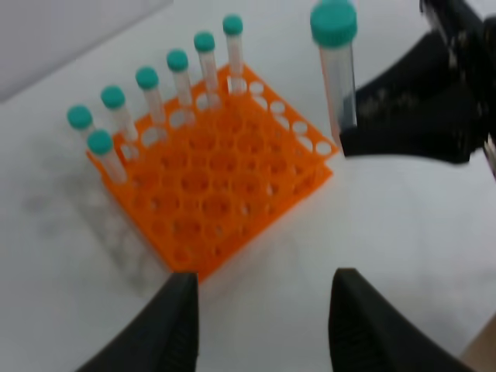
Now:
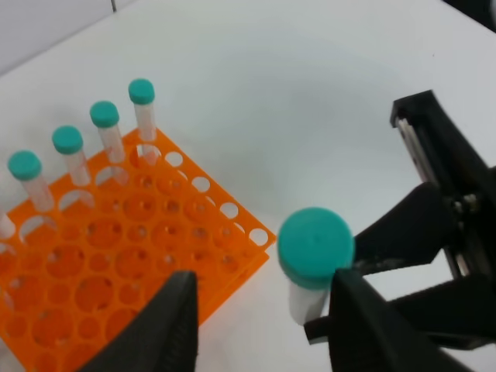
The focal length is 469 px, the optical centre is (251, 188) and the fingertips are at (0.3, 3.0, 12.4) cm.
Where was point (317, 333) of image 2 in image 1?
[351, 147]
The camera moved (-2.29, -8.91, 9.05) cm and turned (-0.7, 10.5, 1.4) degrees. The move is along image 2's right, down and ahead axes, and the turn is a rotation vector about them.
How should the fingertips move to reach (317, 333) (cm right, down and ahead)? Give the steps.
In image 1: (351, 147)
Lens distortion: small
With the camera's turn undone = (351, 147) rotated by (0.7, -10.5, -1.4) degrees = (263, 141)
Shift in y = 141 - 333 = -192 px
Pixels from centre = 141 - 188 = -47 px
Depth = (focal length · move down - pixels from centre · move ahead) / shift = (469 · (-8.91) - (-47) · 9.05) / (-192) = (-4178.79 - (-425.35)) / (-192) = -3753.44 / (-192) = 19.5 cm
Right of the camera = (x - centre x) · depth / focal length = (317 - 251) · 19.5 / 469 = 2.7 cm
Down from the camera = (y - centre y) · depth / focal length = (333 - 188) · 19.5 / 469 = 6.0 cm
Offset = (right, down, depth) - fingertips = (2.7, 6.0, 19.5) - (0.3, 3.0, 12.4) = (2.4, 3.0, 7.1) cm
Between the fingers? no
